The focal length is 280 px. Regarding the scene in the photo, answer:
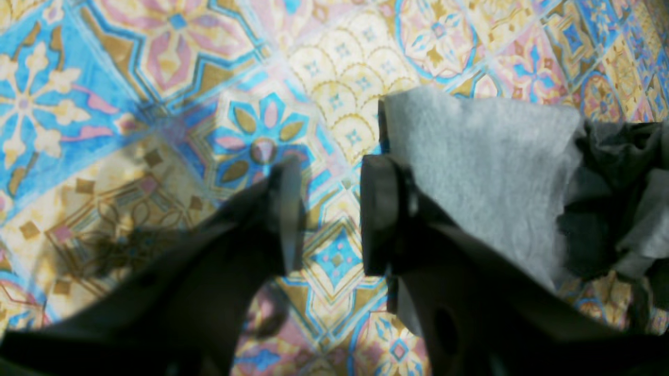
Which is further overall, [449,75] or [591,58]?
[591,58]

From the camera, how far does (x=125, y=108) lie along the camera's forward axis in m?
0.156

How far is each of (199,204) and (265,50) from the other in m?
0.108

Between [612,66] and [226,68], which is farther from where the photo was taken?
[612,66]

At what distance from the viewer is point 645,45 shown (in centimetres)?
39.8

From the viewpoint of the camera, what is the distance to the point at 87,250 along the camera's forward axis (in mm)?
147

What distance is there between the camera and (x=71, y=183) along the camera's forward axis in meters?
0.146

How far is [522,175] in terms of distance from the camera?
0.264m

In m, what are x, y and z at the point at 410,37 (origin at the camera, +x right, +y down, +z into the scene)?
(0.058, -0.126, 0.232)

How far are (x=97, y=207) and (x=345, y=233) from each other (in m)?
0.145

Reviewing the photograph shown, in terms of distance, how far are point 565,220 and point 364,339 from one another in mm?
242

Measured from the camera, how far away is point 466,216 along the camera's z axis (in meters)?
0.228

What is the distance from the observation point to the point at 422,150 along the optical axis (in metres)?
0.219

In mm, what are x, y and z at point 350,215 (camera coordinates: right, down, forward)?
(8, 18, 206)

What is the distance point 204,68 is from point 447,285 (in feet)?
0.583

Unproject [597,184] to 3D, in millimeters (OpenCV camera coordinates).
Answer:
(265, -7, 289)

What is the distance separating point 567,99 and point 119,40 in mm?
409

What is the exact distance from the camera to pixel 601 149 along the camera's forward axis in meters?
0.287

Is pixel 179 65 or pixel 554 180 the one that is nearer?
pixel 179 65

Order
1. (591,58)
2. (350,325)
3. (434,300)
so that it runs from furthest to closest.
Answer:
(591,58) > (350,325) > (434,300)

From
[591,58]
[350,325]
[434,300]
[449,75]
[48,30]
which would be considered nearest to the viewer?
[434,300]

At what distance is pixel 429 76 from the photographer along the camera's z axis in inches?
9.40

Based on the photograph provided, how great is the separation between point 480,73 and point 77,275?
1.076 feet
